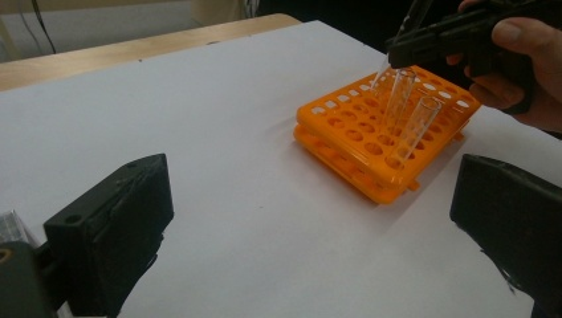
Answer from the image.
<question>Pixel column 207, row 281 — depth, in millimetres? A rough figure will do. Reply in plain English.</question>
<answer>Along the camera's viewing axis, pixel column 207, row 281 is 205 millimeters out.</answer>
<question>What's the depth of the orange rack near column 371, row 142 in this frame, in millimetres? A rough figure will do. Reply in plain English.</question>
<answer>Along the camera's viewing axis, the orange rack near column 371, row 142 is 271 millimeters out.</answer>
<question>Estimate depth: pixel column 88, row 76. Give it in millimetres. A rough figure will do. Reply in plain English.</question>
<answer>Pixel column 88, row 76 appears at a camera distance of 353 millimeters.</answer>
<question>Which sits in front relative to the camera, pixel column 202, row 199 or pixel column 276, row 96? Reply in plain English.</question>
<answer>The nearer to the camera, of pixel column 202, row 199 and pixel column 276, row 96, is pixel column 202, row 199.</answer>
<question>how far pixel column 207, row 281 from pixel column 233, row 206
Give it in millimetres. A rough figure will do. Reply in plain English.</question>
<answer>Measured in 3D, the distance from pixel column 207, row 281 to pixel column 233, row 206 is 68 millimeters.</answer>
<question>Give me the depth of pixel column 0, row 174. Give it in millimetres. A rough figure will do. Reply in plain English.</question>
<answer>The distance between the lens and pixel column 0, row 174 is 238 millimeters.</answer>
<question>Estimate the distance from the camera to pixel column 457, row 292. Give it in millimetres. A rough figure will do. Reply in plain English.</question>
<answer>The scene depth at pixel column 457, row 292 is 231 millimeters.</answer>
